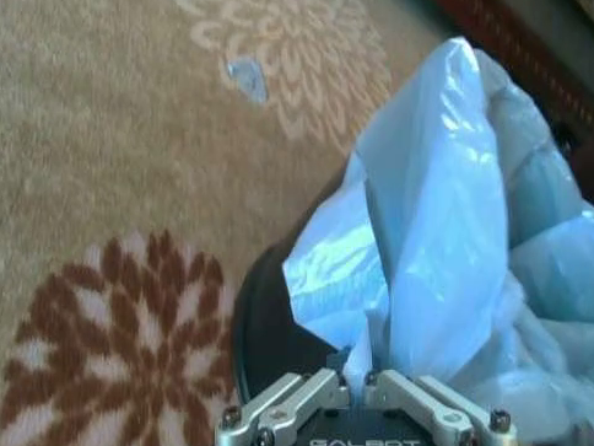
Prompt: distance from camera to the spot at pixel (443, 328)? Reply in plain English.
Response: Maybe 187 mm.

Prompt: Is the bag seen at (449, 241) farther from the camera than the spot at pixel (403, 150), or is it the other way around? Reply in plain English.
Response: It would be the spot at pixel (403, 150).

Prompt: How far does the camera sit from the spot at pixel (492, 186)? Reply in plain English.
Response: The spot at pixel (492, 186) sits about 198 mm away.

Prompt: Ranking the spot at pixel (95, 84) and the spot at pixel (53, 354) by distance from the camera, which comes out farther? Reply in plain English.
Response: The spot at pixel (95, 84).

